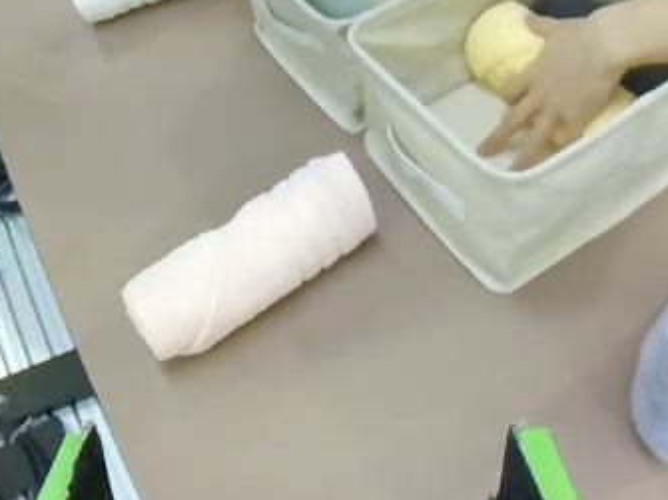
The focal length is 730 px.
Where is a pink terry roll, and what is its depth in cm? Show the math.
Position in the image: (198, 293)
Endpoints: (139, 333), (362, 185)
Apparent span = sqrt((362 - 139)**2 + (333 - 185)**2) = 268 px
True span ~ 21.4 cm
Distance from the camera = focal length * true span / apparent span = 730 * 21.4 / 268 = 58.3 cm
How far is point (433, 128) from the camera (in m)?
0.51
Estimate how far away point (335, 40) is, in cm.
60.0
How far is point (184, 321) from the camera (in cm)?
56.0
